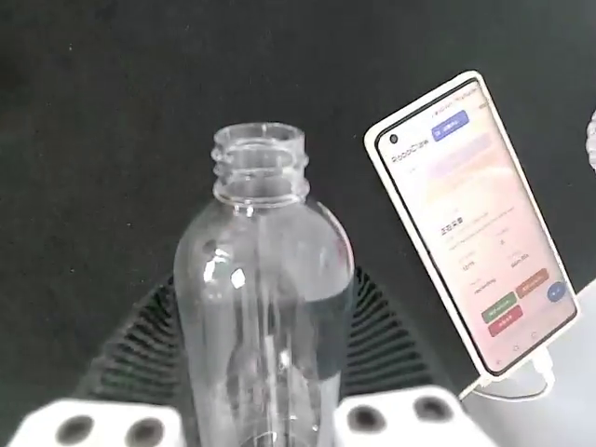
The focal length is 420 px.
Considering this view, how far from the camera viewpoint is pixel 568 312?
0.243 m

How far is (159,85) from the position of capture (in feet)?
0.622

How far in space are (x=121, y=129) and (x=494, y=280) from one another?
0.202 m

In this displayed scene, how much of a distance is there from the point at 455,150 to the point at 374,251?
67 millimetres

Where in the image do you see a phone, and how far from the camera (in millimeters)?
(471, 219), 223 millimeters

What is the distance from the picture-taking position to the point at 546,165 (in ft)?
0.776

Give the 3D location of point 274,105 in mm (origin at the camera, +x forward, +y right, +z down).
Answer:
(201, -8, -54)

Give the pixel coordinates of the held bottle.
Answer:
(265,224)

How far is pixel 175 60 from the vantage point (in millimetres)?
190

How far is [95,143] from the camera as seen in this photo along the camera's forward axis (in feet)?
0.608

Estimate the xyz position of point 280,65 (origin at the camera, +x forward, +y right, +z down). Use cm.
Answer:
(20.0, -0.5, -7.2)

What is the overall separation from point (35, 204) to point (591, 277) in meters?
0.299

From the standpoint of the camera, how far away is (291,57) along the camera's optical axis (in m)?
0.201

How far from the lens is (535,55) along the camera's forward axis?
9.04 inches

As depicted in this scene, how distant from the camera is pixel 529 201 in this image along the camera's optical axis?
0.758 ft

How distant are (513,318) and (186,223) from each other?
0.599 ft
